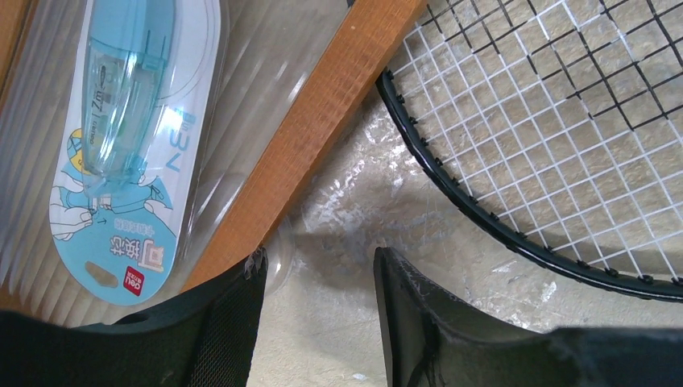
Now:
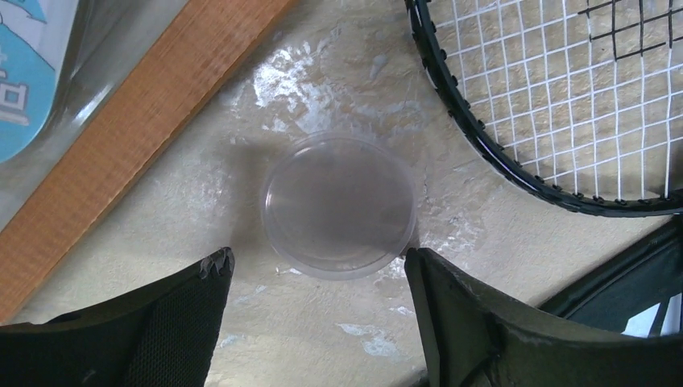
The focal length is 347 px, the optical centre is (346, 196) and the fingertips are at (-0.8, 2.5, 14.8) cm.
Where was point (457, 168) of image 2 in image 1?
[495, 268]
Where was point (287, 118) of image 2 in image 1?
[330, 239]
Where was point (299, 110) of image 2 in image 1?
[338, 232]
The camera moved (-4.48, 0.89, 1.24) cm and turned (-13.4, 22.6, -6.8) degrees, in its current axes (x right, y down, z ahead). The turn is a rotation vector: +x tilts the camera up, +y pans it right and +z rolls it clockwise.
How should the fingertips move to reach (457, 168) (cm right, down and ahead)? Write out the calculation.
Match in image 1: (495, 268)
Lens distortion: small
Corrected for the turn = (495, 268) rotated by (13.4, -22.6, 6.8) degrees = (344, 190)
Disparity in x = 344 - 457 = -113 px
Pixels from centre = 344 - 346 = -2 px
Depth = (focal length × move right - pixels from centre × move ahead) / disparity = (347 × (-4.48) - (-2) × 1.24) / (-113) = (-1554.56 - (-2.48)) / (-113) = -1552.08 / (-113) = 13.7 cm
Right of the camera = (x - centre x) × depth / focal length = (457 - 346) × 13.7 / 347 = 4.4 cm
Down from the camera = (y - centre y) × depth / focal length = (168 - 196) × 13.7 / 347 = -1.1 cm
Offset = (right, down, depth) - fingertips = (4.4, -1.1, 13.7) - (-0.8, 2.5, 14.8) = (5.2, -3.6, -1.1) cm
Would the fingertips close on that exact spot? no
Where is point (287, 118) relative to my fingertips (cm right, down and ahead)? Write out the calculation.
Match in image 1: (330, 239)
Lens distortion: small
Corrected for the turn = (330, 239) rotated by (13.4, -22.6, 6.8) degrees = (182, 145)
Disparity in x = 182 - 287 = -105 px
Pixels from centre = 182 - 346 = -164 px
Depth = (focal length × move right - pixels from centre × move ahead) / disparity = (347 × (-4.48) - (-164) × 1.24) / (-105) = (-1554.56 - (-203.36)) / (-105) = -1351.2 / (-105) = 12.9 cm
Right of the camera = (x - centre x) × depth / focal length = (287 - 346) × 12.9 / 347 = -2.2 cm
Down from the camera = (y - centre y) × depth / focal length = (118 - 196) × 12.9 / 347 = -2.9 cm
Offset = (right, down, depth) - fingertips = (-2.2, -2.9, 12.9) - (-0.8, 2.5, 14.8) = (-1.4, -5.4, -1.9) cm
Would the fingertips close on that exact spot? no
